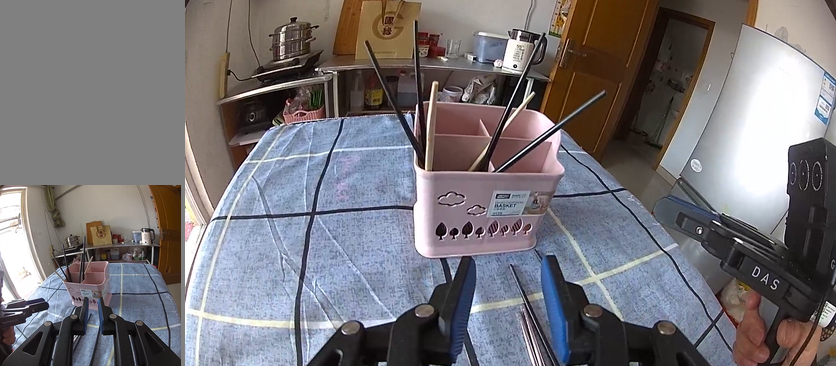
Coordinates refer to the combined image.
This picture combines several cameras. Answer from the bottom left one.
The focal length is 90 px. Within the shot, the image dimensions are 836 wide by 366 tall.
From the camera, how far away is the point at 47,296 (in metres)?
0.406

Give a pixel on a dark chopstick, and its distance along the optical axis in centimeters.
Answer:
(96, 339), 18.2 centimeters

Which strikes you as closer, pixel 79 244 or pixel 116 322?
pixel 116 322

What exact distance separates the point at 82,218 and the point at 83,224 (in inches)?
5.96

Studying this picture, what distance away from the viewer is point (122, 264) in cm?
53.4

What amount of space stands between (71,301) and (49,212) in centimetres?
183.5

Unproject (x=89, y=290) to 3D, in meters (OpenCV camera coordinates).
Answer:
(-0.002, 0.044, 0.250)

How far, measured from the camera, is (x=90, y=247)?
1.248 meters

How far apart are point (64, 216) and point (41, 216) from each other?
21.09 inches

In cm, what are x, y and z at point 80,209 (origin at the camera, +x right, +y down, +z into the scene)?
(-21.5, -132.9, 133.3)

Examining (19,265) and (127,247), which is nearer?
(127,247)

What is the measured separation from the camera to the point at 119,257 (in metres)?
1.493

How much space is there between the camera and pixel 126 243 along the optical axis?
1159 mm

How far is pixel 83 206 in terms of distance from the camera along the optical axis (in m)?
1.290

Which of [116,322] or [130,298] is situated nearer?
[116,322]

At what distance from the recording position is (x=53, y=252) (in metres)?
1.528

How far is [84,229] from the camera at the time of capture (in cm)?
153.8

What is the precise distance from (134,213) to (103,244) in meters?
0.850
